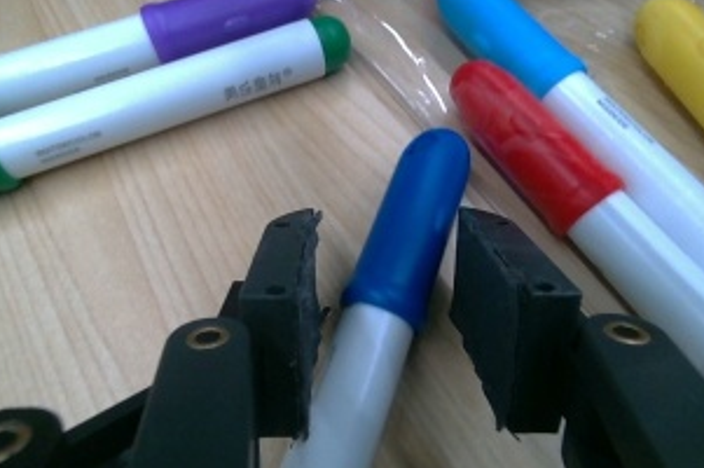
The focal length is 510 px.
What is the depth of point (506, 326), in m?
0.070
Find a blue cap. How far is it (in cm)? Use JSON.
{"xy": [396, 270], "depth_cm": 8.6}
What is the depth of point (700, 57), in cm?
12.7
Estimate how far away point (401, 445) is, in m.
0.097
